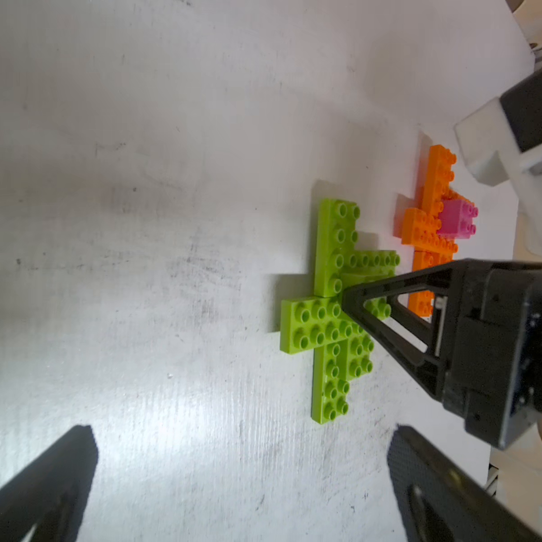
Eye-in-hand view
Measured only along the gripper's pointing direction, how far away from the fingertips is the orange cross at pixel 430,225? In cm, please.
21.1 cm

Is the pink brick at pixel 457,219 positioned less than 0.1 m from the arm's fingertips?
no

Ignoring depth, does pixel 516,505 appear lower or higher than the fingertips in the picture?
lower

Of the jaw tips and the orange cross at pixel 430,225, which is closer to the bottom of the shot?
the jaw tips

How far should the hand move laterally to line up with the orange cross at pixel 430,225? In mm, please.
right by 178 mm

